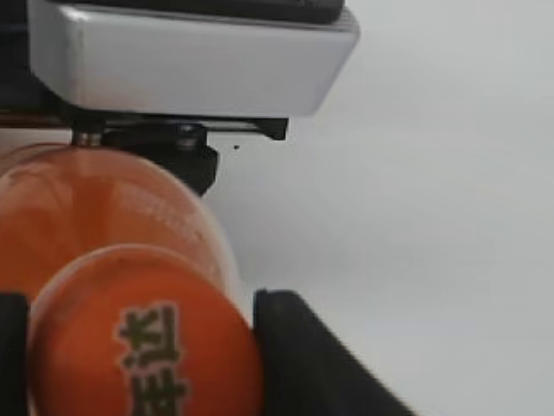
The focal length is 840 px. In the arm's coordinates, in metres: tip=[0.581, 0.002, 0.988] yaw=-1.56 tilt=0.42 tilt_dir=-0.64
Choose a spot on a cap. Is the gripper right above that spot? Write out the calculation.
Cap: pixel (144, 394)
Spot straight below the gripper: (144, 363)
Gap right in the picture ≈ -0.005 m
Gap up in the picture ≈ 0.002 m
Picture right, in the arm's axes = (cos(yaw), sin(yaw)) = (cos(-1.56), sin(-1.56)) = (0.011, -1.000)
Picture up, in the arm's axes = (-sin(yaw), cos(yaw)) = (1.000, 0.011)
Move = gap right × picture right + gap up × picture up = -0.005 × (0.011, -1.000) + 0.002 × (1.000, 0.011) = (0.002, 0.005) m
Goal = tip + move = (0.581, 0.002) + (0.002, 0.005) = (0.583, 0.007) m
Length of the move = √(0.002² + 0.005²) = 0.005 m
Lined up (within 0.02 m)? 0.005 < 0.02, so yes
